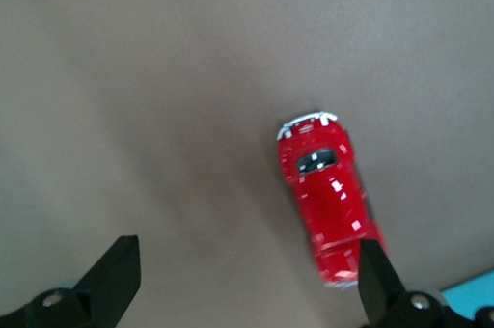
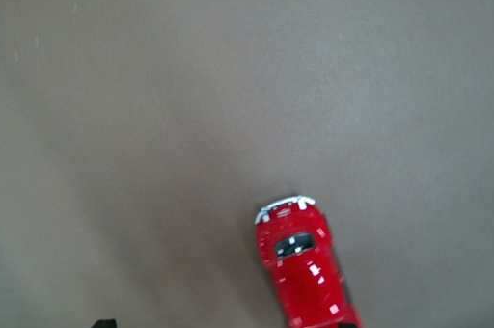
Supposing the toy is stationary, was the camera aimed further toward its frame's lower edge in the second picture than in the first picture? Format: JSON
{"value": "no"}
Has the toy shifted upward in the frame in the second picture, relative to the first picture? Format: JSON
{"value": "no"}
